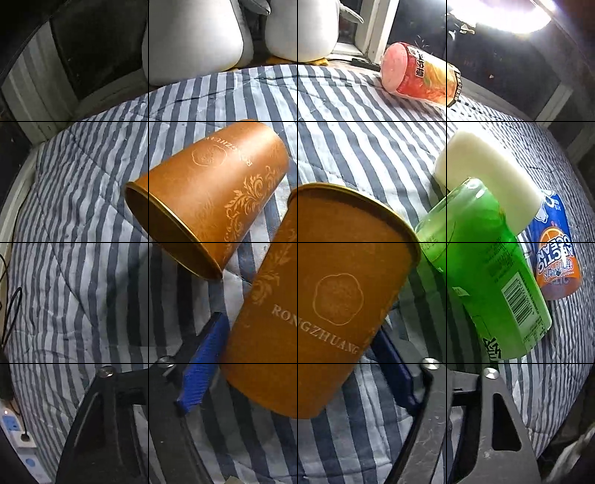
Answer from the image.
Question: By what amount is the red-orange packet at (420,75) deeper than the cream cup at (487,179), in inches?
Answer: 2 inches

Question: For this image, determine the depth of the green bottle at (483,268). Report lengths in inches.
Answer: 4 inches

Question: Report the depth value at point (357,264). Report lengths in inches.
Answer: 3 inches

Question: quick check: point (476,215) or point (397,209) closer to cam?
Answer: Point (476,215)

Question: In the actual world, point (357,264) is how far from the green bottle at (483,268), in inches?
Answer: 4 inches

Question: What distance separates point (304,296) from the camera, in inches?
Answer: 3 inches

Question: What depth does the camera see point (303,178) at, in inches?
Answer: 7 inches

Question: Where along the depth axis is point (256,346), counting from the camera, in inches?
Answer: 3 inches

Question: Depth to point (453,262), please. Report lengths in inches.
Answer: 5 inches

